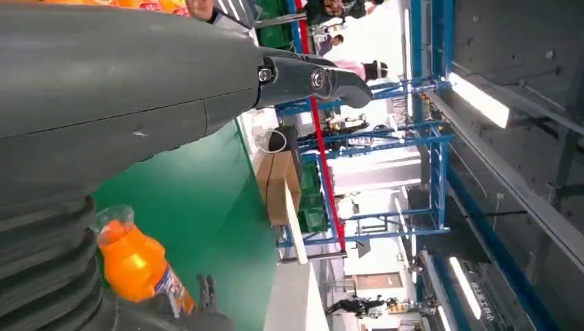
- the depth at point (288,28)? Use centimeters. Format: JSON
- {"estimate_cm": 238.1}
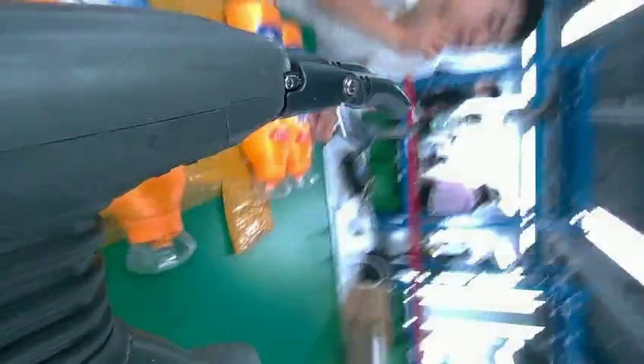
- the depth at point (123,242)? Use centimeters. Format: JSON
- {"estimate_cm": 33.2}
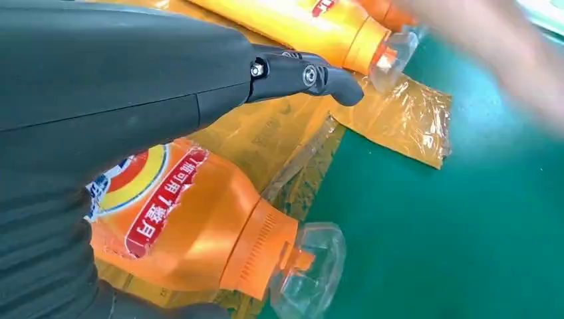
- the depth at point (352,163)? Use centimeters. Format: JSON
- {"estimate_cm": 25.5}
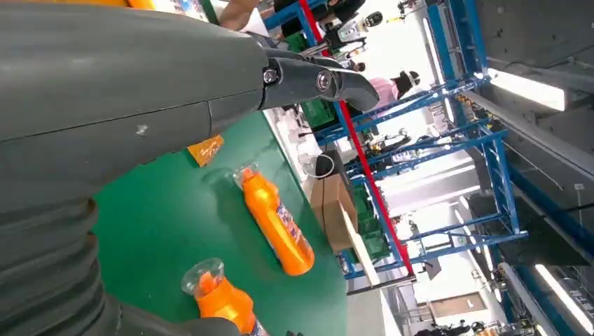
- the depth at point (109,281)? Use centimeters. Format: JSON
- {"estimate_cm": 31.9}
